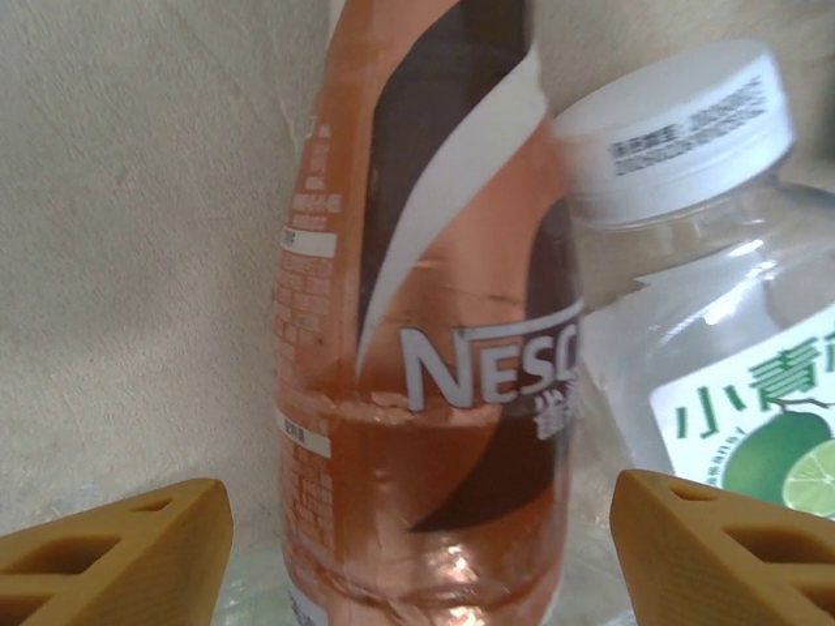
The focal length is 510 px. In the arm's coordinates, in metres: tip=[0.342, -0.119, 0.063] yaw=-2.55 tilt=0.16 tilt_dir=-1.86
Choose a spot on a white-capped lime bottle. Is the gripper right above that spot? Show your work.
White-capped lime bottle: pixel (705, 327)
Where the gripper would land: (416, 495)
Error right in the picture ≈ 0.055 m
Error up in the picture ≈ 0.029 m
Picture right, in the arm's axes = (cos(yaw), sin(yaw)) = (cos(-2.55), sin(-2.55)) = (-0.830, -0.558)
Picture up, in the arm's axes = (-sin(yaw), cos(yaw)) = (0.558, -0.830)
Move = error right × picture right + error up × picture up = 0.055 × (-0.830, -0.558) + 0.029 × (0.558, -0.830) = (-0.029, -0.055) m
Target = tip + move = (0.342, -0.119) + (-0.029, -0.055) = (0.313, -0.174) m
Distance to move = √((-0.029)² + (-0.055)²) = 0.062 m
Lined up (within 0.02 m)? 0.062 ≥ 0.02, so no
